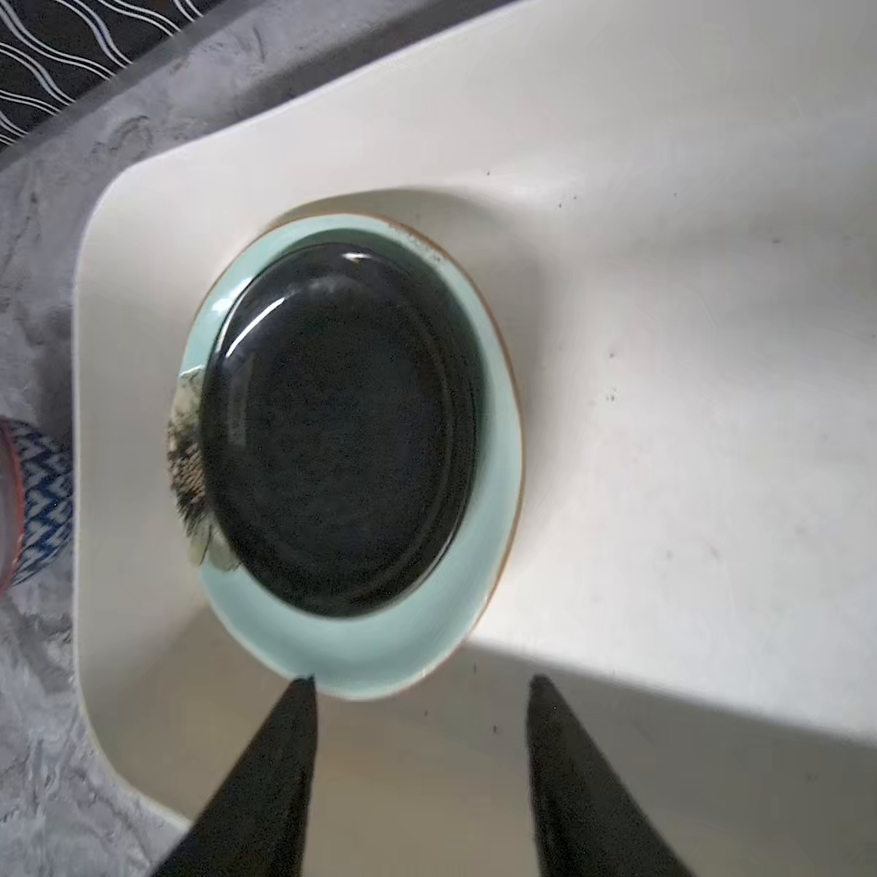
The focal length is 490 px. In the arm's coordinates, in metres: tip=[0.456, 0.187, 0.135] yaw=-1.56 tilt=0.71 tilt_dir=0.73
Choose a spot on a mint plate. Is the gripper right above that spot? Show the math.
Mint plate: pixel (388, 653)
Where the gripper would land: (561, 570)
Gap right in the image: about -0.066 m
Gap up in the image: about -0.034 m
Image right, in the arm's axes = (cos(yaw), sin(yaw)) = (cos(-1.56), sin(-1.56)) = (0.011, -1.000)
Image up, in the arm's axes = (-sin(yaw), cos(yaw)) = (1.000, 0.011)
Move = gap right * image right + gap up * image up = -0.066 * (0.011, -1.000) + (-0.034) * (1.000, 0.011) = (-0.035, 0.066) m
New position = tip + move = (0.456, 0.187) + (-0.035, 0.066) = (0.421, 0.253) m
Length of the move = sqrt((-0.035)^2 + 0.066^2) = 0.075 m
Lined up (within 0.02 m)? 0.075 >= 0.02, so no
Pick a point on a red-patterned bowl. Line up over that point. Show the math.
Red-patterned bowl: pixel (43, 509)
Where the gripper would land: (561, 570)
Gap right in the image: about -0.319 m
Gap up in the image: about 0.010 m
Image right, in the arm's axes = (cos(yaw), sin(yaw)) = (cos(-1.56), sin(-1.56)) = (0.011, -1.000)
Image up, in the arm's axes = (-sin(yaw), cos(yaw)) = (1.000, 0.011)
Move = gap right * image right + gap up * image up = -0.319 * (0.011, -1.000) + 0.010 * (1.000, 0.011) = (0.006, 0.319) m
New position = tip + move = (0.456, 0.187) + (0.006, 0.319) = (0.462, 0.506) m
Length of the move = sqrt(0.006^2 + 0.319^2) = 0.319 m
Lined up already (within 0.02 m)? 0.319 >= 0.02, so no
